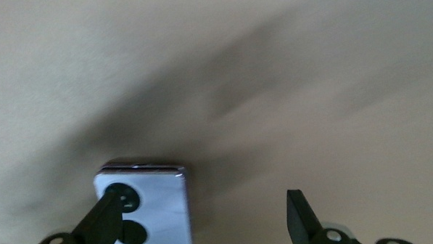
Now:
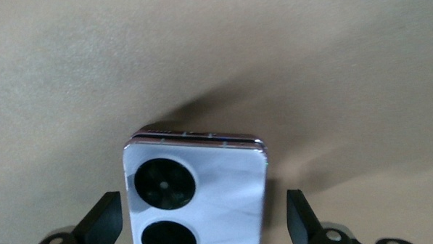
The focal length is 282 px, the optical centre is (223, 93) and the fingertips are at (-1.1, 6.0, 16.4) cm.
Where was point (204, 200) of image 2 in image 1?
[148, 206]
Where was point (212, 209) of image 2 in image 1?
[153, 211]
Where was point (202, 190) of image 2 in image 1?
[145, 200]
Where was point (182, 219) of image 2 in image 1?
[135, 218]
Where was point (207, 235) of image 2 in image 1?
[153, 227]
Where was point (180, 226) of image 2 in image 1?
[134, 223]
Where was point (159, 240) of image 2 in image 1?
[124, 232]
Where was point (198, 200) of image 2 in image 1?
[144, 206]
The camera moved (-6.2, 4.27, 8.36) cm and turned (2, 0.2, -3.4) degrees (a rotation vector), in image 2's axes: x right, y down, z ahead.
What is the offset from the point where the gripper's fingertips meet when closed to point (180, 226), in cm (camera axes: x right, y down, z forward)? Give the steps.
Same point in image 1: (134, 223)
Lens distortion: small
Without the rotation = (134, 223) rotated by (-2, -0.2, 3.4) degrees = (123, 230)
Parallax in x = 123 - 180 = -57 px
Pixels from centre = 123 - 223 = -100 px
Depth = (focal length × move right - pixels from centre × move ahead) / parallax = (282 × (-6.2) - (-100) × 8.36) / (-57) = (-1748.4 - (-836)) / (-57) = -912.4 / (-57) = 16.0 cm
Right of the camera = (x - centre x) × depth / focal length = (180 - 223) × 16.0 / 282 = -2.4 cm
Down from the camera = (y - centre y) × depth / focal length = (226 - 93) × 16.0 / 282 = 7.5 cm
From the fingertips = (right, down, depth) - fingertips = (-2.4, 7.5, 16.0) - (-1.1, 6.0, 16.4) = (-1.3, 1.5, -0.4) cm
Would closing now pinch that exact spot? maybe
